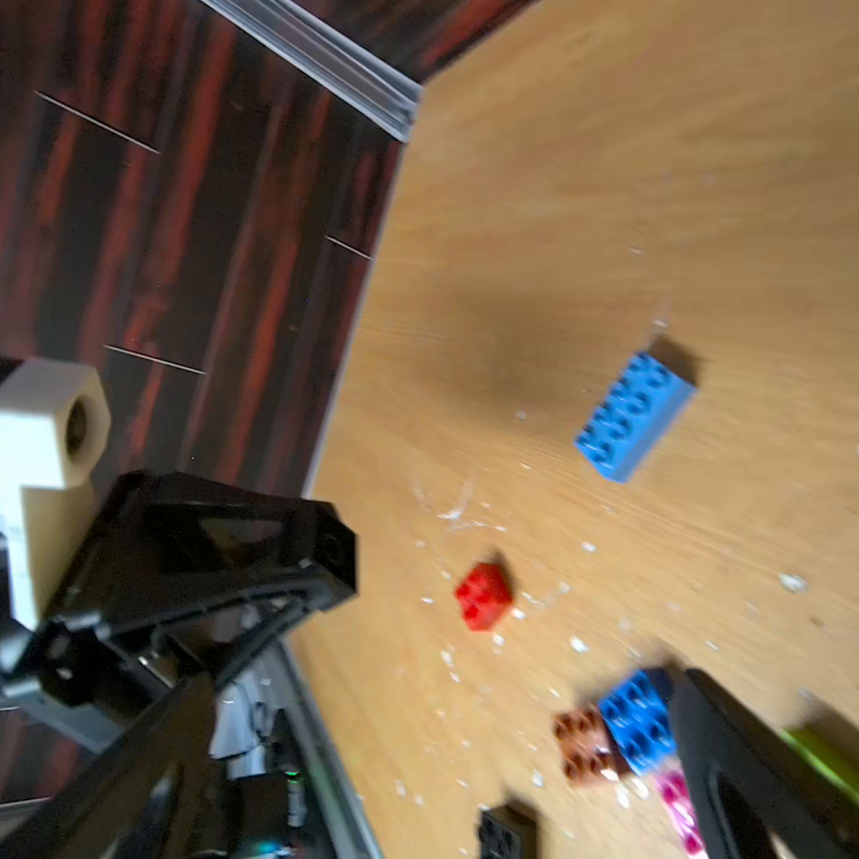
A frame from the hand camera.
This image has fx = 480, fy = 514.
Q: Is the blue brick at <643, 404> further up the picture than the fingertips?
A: yes
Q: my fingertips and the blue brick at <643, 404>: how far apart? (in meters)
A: 0.20 meters
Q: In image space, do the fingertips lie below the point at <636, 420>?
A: yes
